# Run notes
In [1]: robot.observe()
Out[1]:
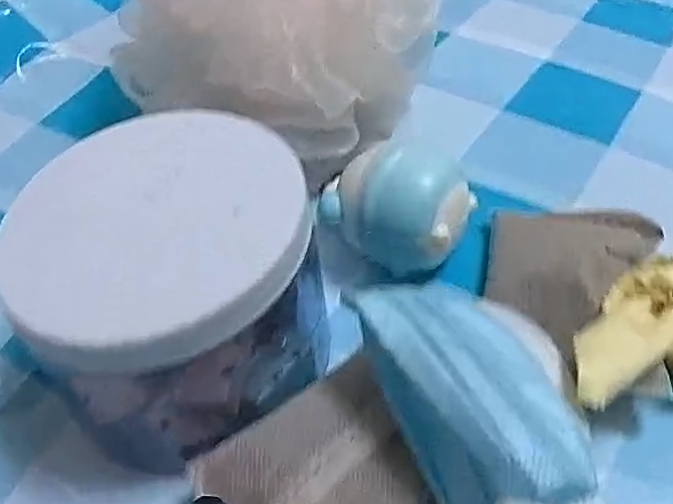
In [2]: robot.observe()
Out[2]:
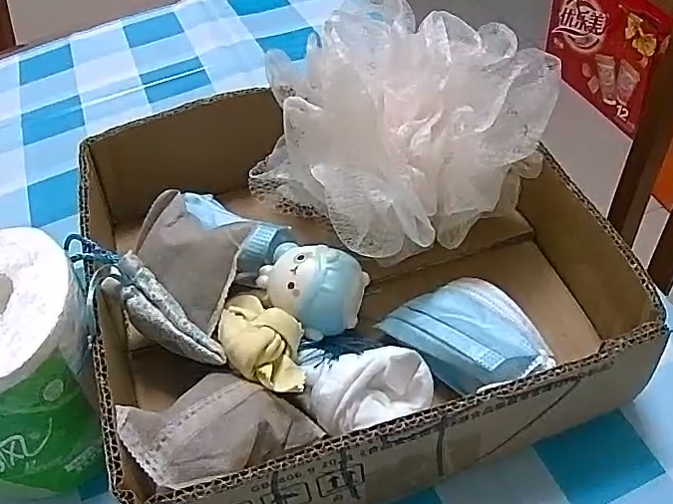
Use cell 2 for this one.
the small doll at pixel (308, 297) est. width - 5.5 cm
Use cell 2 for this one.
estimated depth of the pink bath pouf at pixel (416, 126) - 36.5 cm
